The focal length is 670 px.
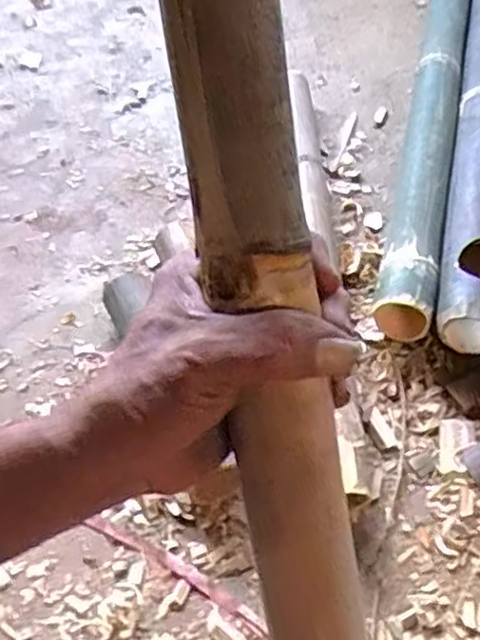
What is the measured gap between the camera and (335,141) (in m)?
0.899

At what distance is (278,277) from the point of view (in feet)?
0.898

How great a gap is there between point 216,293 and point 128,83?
80.9 centimetres

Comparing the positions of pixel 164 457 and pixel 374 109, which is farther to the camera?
pixel 374 109

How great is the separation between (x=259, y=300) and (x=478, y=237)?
1.588ft

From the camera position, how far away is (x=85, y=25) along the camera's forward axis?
1.106m

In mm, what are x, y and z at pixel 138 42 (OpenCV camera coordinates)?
(-164, -449, 1062)

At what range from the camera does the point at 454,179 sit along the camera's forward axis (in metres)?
0.756

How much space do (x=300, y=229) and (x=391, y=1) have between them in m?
1.071

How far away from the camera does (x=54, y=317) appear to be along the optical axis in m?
0.745

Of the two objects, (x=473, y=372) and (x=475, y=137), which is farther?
(x=475, y=137)

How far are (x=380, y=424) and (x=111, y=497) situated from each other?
390mm

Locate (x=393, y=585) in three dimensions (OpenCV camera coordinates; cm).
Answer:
(12.8, 21.9, 55.9)

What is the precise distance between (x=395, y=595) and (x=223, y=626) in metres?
0.141

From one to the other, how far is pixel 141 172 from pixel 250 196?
2.127 ft

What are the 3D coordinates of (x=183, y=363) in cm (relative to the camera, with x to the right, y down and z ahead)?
(-2.2, 1.7, 27.0)

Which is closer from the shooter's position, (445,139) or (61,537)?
(61,537)

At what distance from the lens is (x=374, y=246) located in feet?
2.548

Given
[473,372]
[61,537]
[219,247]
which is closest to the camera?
[219,247]

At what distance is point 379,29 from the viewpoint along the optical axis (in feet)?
3.652

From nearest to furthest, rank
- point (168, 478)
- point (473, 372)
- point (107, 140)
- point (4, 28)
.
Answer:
point (168, 478), point (473, 372), point (107, 140), point (4, 28)

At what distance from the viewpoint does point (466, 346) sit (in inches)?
25.38

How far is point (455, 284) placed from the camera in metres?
0.642
